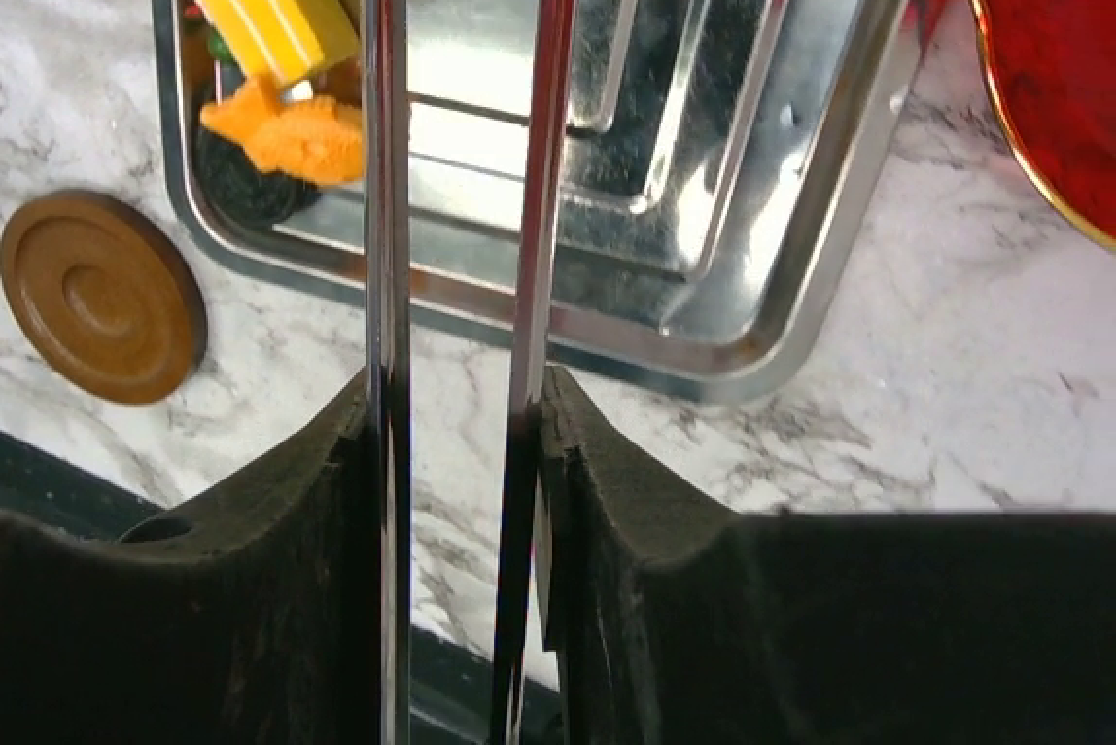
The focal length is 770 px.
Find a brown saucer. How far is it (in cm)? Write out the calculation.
Pixel: (102, 296)
Opposite edges: (17, 210), (186, 379)
Apparent size = sqrt((186 - 17)^2 + (379 - 210)^2) = 239 px
True size: about 10.8 cm
Distance from the camera = focal length * true size / apparent size = 770 * 10.8 / 239 = 34.8 cm
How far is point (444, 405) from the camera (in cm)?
33.5
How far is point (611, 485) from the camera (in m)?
0.085
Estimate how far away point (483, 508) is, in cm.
35.4
